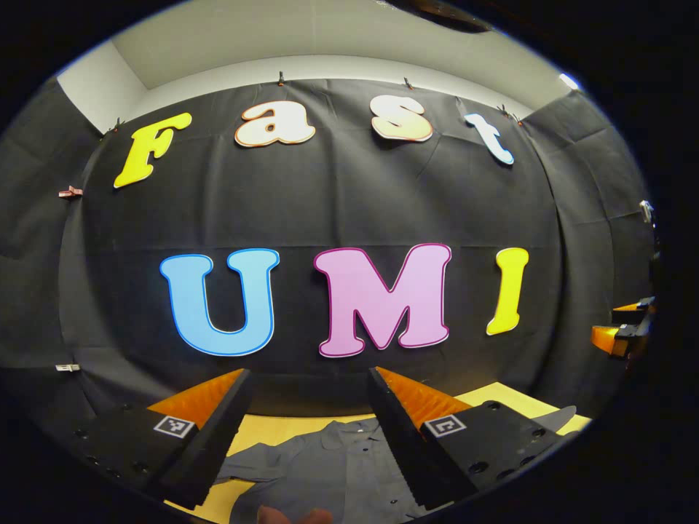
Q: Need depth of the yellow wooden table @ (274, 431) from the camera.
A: 50.3 centimetres
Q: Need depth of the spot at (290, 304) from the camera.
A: 54.3 centimetres
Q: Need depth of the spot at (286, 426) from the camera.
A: 54.0 centimetres
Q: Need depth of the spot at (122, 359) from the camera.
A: 42.8 centimetres
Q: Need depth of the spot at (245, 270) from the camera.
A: 52.0 centimetres
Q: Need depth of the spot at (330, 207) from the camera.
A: 55.8 centimetres
